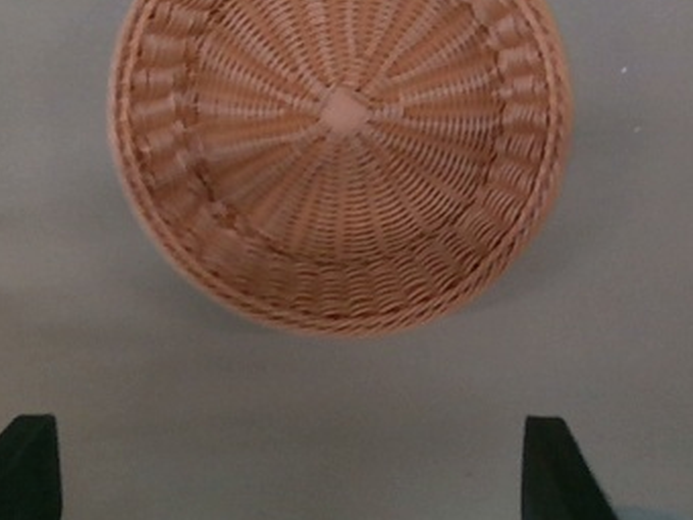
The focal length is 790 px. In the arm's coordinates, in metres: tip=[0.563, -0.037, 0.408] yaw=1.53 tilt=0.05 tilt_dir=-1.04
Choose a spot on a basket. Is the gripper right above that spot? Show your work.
Basket: at (343, 98)
Where the gripper would land: (358, 141)
Offset right in the image ≈ -0.010 m
Offset up in the image ≈ 0.031 m
Image right, in the arm's axes = (cos(yaw), sin(yaw)) = (cos(1.53), sin(1.53)) = (0.041, 0.999)
Image up, in the arm's axes = (-sin(yaw), cos(yaw)) = (-0.999, 0.041)
Move = offset right × image right + offset up × image up = -0.010 × (0.041, 0.999) + 0.031 × (-0.999, 0.041) = (-0.031, -0.009) m
Target = tip + move = (0.563, -0.037) + (-0.031, -0.009) = (0.532, -0.046) m
Distance to move = √((-0.031)² + (-0.009)²) = 0.032 m
Lined up (within 0.02 m)? 0.032 ≥ 0.02, so no
